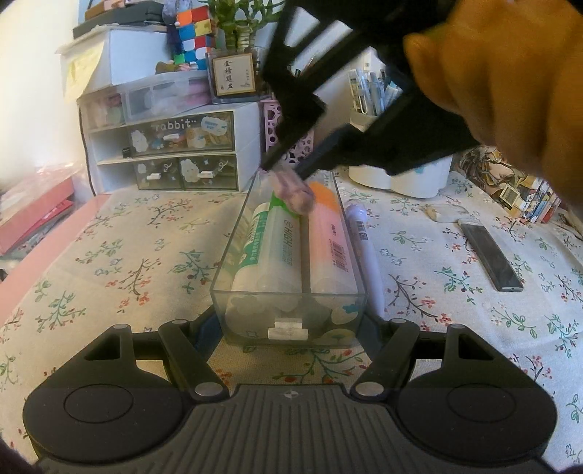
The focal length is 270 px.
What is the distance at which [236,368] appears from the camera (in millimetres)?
129

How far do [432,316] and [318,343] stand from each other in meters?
0.08

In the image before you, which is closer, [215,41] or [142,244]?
[142,244]

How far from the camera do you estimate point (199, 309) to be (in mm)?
159

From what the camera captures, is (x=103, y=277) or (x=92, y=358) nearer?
(x=92, y=358)

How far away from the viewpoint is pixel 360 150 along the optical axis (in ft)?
0.45

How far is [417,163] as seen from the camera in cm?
12.7

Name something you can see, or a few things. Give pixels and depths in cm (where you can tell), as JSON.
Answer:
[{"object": "orange highlighter", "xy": [331, 248]}, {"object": "dark flat bar", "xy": [488, 256], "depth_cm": 20.1}, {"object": "purple marker", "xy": [366, 248], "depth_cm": 19.5}, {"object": "pen", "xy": [293, 189]}, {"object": "green highlighter", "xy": [269, 251], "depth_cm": 12.9}, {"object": "clear plastic tray", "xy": [232, 251]}]

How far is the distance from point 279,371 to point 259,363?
12 millimetres

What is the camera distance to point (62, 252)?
0.690 feet

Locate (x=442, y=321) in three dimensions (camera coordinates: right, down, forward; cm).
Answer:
(9.8, 4.9, 15.0)

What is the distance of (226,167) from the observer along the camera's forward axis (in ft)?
0.95

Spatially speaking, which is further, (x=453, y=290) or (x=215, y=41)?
(x=215, y=41)

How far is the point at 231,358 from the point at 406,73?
0.518 ft

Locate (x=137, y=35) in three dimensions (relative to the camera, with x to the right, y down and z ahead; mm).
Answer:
(-180, -246, 207)

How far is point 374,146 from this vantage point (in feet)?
0.43

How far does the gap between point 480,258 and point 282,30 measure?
9.12 inches

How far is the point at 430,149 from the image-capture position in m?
0.12
